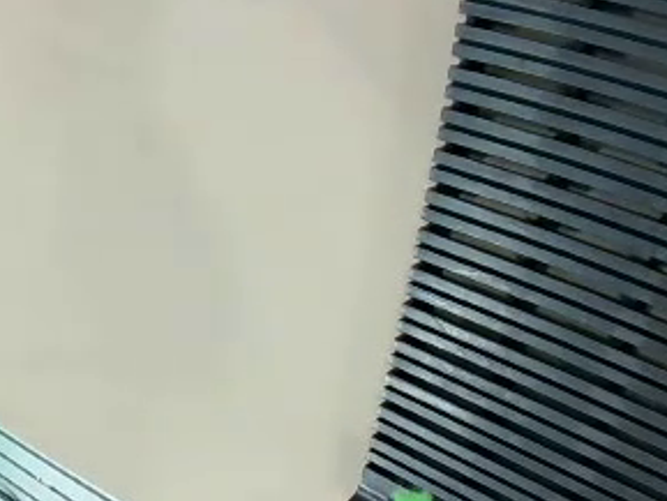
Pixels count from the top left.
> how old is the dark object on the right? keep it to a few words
can't tell from the photo
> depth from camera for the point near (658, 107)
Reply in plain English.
I'd estimate 264 mm.
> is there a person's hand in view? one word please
no
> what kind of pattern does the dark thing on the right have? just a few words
parallel ridges or slats
